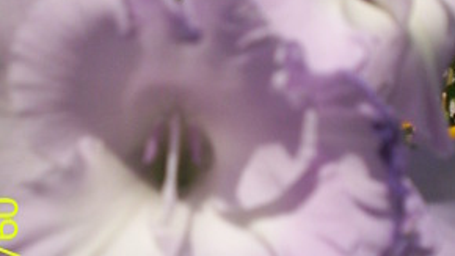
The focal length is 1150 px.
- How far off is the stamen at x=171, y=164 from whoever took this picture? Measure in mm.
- About 304 mm.
